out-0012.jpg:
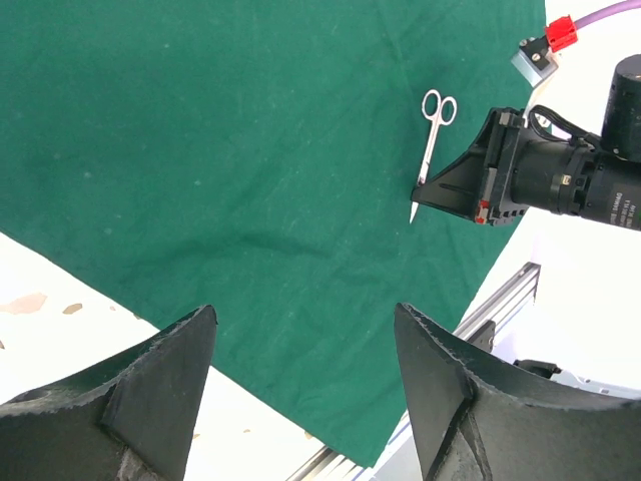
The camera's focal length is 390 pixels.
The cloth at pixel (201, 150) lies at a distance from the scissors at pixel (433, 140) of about 25.9 centimetres.
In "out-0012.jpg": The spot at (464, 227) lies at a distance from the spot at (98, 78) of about 43.6 centimetres.
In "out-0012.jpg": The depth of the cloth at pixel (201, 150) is 24.1 centimetres.
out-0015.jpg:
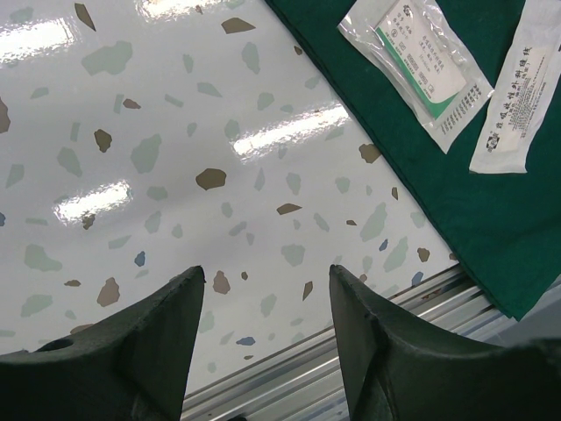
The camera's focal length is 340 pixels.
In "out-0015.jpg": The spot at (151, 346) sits 8.6 centimetres from the camera.
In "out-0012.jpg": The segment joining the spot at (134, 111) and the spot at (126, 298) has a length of 10.8 centimetres.
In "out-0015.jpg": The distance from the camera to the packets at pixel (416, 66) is 22.6 centimetres.
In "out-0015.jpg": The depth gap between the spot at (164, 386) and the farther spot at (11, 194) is 8.9 centimetres.
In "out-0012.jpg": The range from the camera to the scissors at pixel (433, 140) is 41.0 centimetres.
